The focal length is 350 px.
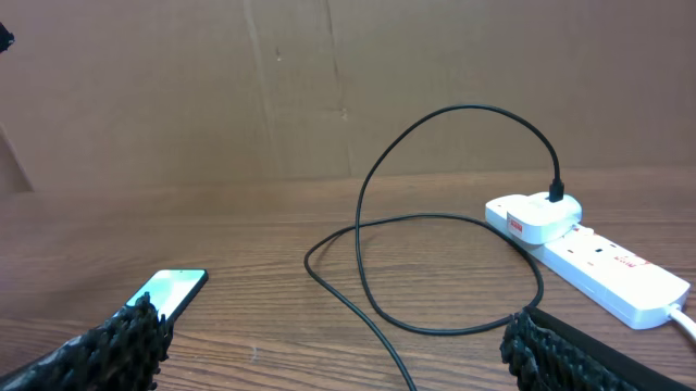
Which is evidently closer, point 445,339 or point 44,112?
point 445,339

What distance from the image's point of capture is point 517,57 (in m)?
0.519

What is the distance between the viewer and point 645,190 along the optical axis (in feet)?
1.537

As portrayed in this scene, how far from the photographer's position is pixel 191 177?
749mm

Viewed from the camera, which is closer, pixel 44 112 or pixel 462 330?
pixel 462 330

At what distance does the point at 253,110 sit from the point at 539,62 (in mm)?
476

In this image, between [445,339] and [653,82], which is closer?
[445,339]

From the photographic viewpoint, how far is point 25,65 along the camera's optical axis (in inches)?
28.56

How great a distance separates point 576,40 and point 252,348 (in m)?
0.574

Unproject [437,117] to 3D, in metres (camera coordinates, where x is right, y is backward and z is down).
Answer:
(0.153, -0.581, -0.125)

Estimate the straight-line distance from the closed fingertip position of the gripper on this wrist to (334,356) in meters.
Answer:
0.238

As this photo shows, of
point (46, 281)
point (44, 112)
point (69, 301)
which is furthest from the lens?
point (44, 112)

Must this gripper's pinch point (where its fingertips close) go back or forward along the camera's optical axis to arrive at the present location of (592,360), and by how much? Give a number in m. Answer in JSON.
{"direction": "back", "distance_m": 0.030}

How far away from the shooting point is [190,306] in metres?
0.393

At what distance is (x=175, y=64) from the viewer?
2.125ft

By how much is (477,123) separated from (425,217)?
19.6 centimetres

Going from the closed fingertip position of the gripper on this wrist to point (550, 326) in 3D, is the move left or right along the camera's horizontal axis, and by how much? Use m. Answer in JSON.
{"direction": "right", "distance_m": 0.046}

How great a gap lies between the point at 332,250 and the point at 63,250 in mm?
453

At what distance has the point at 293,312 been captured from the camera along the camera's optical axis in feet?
1.188

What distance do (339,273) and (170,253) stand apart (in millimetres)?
264

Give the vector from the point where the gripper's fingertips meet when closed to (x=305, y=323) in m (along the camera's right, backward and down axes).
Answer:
(-0.039, -0.253, 0.093)

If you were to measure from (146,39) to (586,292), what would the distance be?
765 millimetres

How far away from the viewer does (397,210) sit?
52.4 cm

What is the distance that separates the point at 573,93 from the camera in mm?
522

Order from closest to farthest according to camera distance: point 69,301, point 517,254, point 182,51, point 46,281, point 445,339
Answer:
1. point 445,339
2. point 517,254
3. point 69,301
4. point 46,281
5. point 182,51

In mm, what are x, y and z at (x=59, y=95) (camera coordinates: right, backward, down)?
(-602, -736, -209)

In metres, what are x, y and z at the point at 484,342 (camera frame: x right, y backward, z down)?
(0.118, -0.296, 0.126)
